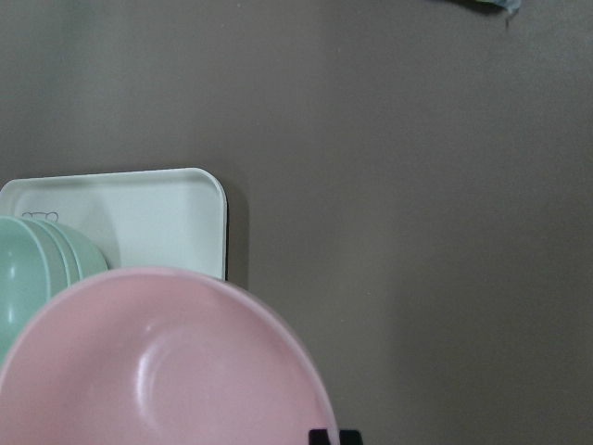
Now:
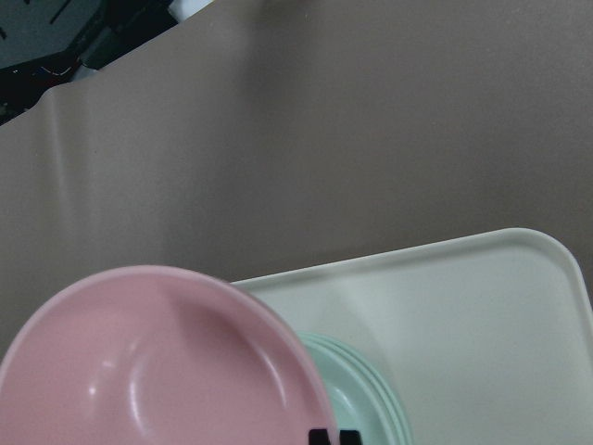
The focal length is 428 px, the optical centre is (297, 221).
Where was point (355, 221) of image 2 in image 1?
[119, 146]
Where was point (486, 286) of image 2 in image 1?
[182, 208]
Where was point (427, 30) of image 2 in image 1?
out of view
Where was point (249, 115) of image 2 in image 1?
[68, 43]
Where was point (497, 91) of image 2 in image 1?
[219, 62]
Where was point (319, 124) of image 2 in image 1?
[110, 62]
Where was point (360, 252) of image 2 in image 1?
[118, 170]
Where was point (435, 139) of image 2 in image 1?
[177, 92]
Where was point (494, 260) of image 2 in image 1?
[189, 190]
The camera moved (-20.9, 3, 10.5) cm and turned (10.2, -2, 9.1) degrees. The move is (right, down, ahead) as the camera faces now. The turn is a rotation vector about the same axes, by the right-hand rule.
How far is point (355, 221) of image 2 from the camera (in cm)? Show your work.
Same point in image 1: (119, 146)
Lens distortion: small
Corrected for the turn = (119, 146) rotated by (-10.2, 2, -9.1) degrees = (134, 250)
Parallax in x = 134 − 355 = -221 px
Pixels from centre = 134 − 297 = -163 px
Depth = (focal length × move right − pixels from centre × move ahead) / parallax = (428 × (-20.9) − (-163) × 10.5) / (-221) = (-8945.2 − (-1711.5)) / (-221) = -7233.7 / (-221) = 32.7 cm
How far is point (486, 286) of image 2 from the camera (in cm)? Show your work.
Same point in image 1: (182, 208)
Lens distortion: small
Corrected for the turn = (182, 208) rotated by (-10.2, 2, -9.1) degrees = (202, 302)
Parallax in x = 202 − 486 = -284 px
Pixels from centre = 202 − 297 = -95 px
Depth = (focal length × move right − pixels from centre × move ahead) / parallax = (428 × (-20.9) − (-95) × 10.5) / (-284) = (-8945.2 − (-997.5)) / (-284) = -7947.7 / (-284) = 28.0 cm
